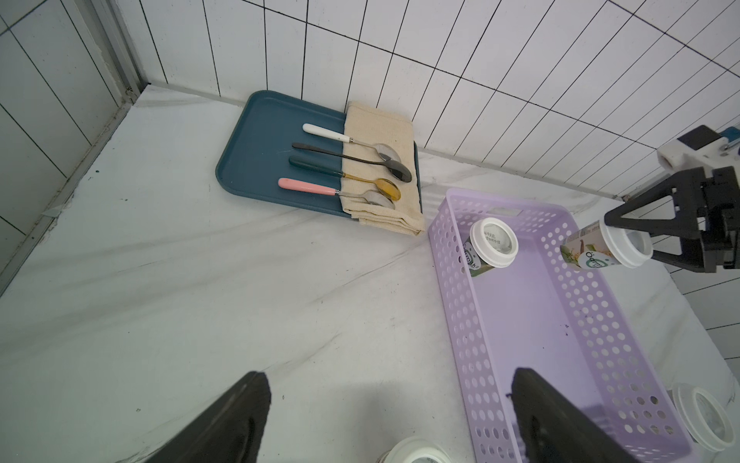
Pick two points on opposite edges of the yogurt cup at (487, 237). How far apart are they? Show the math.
True size ≈ 6.6 cm
Edge pixels: (482, 219), (497, 267)
Apparent size = √((497 − 482)² + (267 − 219)²) = 50 px
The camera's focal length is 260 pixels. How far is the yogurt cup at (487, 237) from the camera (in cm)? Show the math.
Depth = focal length × true size / apparent size = 260 × 6.6 / 50 = 34.3 cm
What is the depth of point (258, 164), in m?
0.393
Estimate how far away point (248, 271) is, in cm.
31.3
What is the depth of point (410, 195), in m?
0.450
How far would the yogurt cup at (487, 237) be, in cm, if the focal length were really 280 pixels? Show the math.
Depth = focal length × true size / apparent size = 280 × 6.6 / 50 = 37.0 cm
